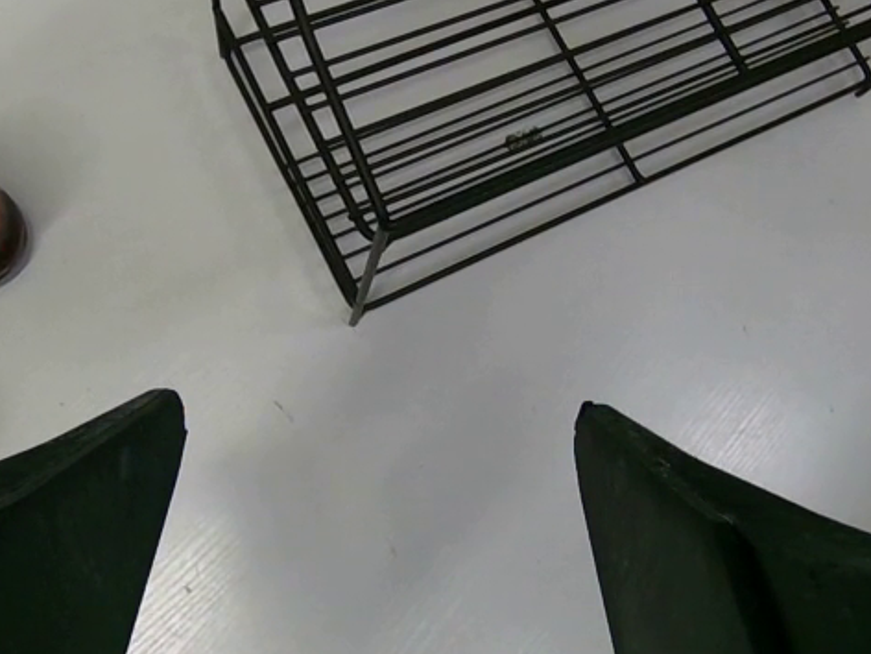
Give a pixel on the rack, and its distance along the optical axis in mm. (552, 48), 506 millimetres
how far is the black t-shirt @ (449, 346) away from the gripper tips I don't see a black t-shirt.
